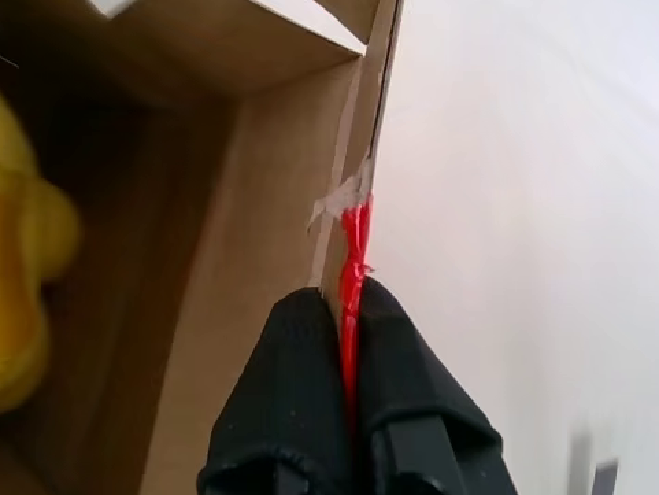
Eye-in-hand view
pixel <374, 350> distance from lens: 6.7 cm.
pixel <221, 132> distance from lens: 16.9 cm.
pixel <348, 252> distance from lens: 7.6 cm.
pixel <362, 328> distance from lens: 7.1 cm.
the red tape at <352, 262> distance from lens: 7.5 cm.
